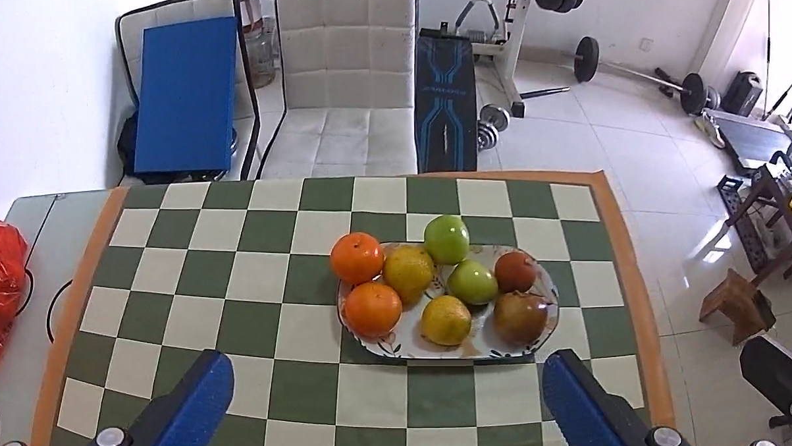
What are the camera-frame x, y, z coordinates of the green apple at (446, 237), in centimetres? The axes are x right, y up, z backward.
(7.2, -0.1, -47.6)
